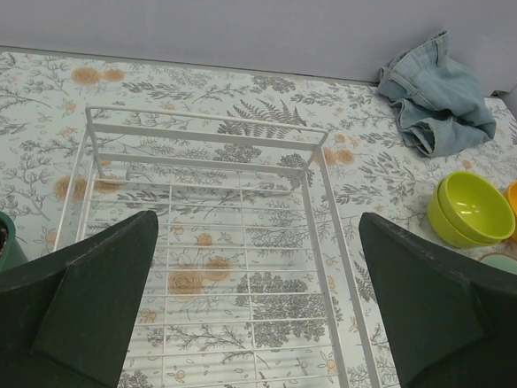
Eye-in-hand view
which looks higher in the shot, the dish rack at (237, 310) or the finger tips the finger tips
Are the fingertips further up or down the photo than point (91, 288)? up
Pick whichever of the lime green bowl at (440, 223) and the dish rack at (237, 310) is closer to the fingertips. dish rack
